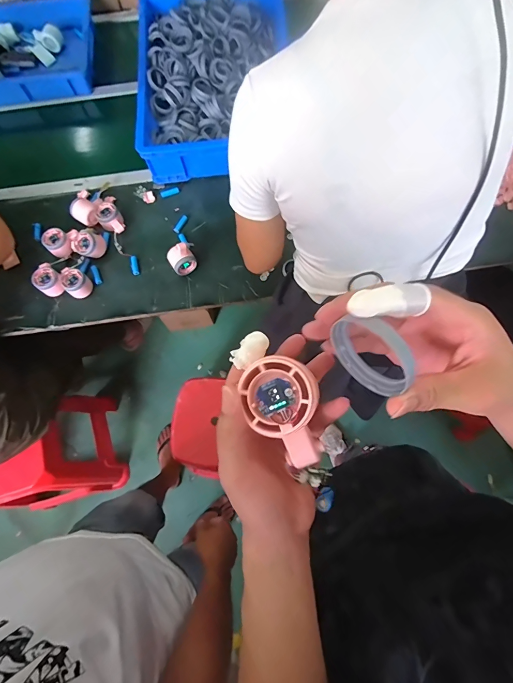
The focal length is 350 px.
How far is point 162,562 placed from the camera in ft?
1.97

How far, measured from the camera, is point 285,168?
16.85 inches

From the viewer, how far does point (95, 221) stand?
2.887 ft

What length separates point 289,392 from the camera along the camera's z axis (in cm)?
24.7

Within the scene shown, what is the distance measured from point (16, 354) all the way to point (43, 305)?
15.2cm

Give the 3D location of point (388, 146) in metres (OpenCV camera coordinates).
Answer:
(0.158, -0.234, 0.417)

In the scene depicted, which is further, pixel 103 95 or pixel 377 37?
pixel 103 95

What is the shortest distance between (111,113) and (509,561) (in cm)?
134.6

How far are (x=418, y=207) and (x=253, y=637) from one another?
1.603 feet

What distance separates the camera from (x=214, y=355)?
151.3 cm

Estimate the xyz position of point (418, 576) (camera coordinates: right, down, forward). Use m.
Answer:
(0.140, 0.204, 0.301)

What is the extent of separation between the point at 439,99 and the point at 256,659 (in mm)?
559

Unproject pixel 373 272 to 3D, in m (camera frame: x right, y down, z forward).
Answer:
(0.169, -0.101, 0.503)

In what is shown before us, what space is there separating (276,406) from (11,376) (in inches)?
34.21

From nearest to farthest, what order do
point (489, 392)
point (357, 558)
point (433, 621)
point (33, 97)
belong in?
point (489, 392), point (433, 621), point (357, 558), point (33, 97)

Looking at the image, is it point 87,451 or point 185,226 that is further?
point 87,451

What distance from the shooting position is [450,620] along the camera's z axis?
257 mm

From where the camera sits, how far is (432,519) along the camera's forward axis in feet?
1.16

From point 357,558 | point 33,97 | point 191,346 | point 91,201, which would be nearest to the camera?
point 357,558

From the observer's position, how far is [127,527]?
84.0cm

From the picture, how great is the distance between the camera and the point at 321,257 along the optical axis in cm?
50.6

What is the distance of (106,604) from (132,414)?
3.672ft

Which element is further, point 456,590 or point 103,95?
point 103,95
